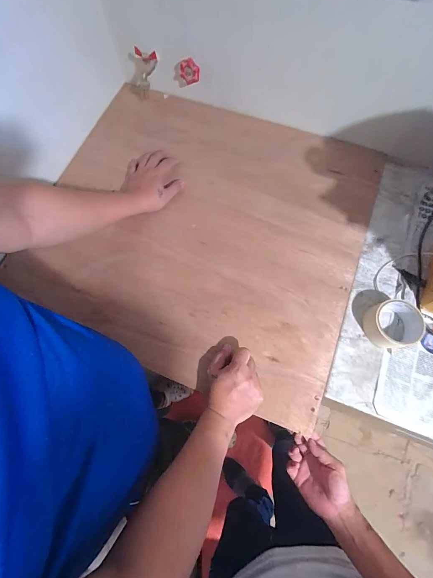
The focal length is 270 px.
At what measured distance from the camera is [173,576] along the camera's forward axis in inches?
9.67

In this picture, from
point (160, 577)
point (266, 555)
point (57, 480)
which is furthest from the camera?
point (266, 555)

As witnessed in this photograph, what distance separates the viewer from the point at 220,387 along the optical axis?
17.49 inches

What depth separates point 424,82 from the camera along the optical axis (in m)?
0.555

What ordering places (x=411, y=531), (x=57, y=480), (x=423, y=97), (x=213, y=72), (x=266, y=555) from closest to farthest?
1. (x=57, y=480)
2. (x=266, y=555)
3. (x=423, y=97)
4. (x=213, y=72)
5. (x=411, y=531)

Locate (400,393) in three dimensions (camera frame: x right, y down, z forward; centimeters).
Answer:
(34.4, 19.7, 50.0)

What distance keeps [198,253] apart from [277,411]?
356 millimetres

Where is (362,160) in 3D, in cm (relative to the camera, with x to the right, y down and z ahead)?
(35.0, -30.8, 65.9)

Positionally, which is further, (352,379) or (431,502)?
(431,502)

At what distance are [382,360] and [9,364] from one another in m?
0.582

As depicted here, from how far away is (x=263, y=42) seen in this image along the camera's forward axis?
572mm

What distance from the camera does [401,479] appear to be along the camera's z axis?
4.004 ft

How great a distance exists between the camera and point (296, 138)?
665 mm

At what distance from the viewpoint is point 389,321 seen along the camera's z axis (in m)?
0.540

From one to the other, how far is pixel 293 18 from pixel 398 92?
268mm

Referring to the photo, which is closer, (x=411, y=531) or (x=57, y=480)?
(x=57, y=480)

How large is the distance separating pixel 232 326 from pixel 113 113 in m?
0.629

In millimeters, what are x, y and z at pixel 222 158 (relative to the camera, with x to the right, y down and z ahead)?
(13, -314, 655)

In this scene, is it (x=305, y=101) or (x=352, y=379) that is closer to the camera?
(x=352, y=379)

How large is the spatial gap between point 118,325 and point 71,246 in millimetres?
211

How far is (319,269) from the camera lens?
574 millimetres

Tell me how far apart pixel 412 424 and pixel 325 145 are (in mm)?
625

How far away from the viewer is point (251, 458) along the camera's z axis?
1.192 m
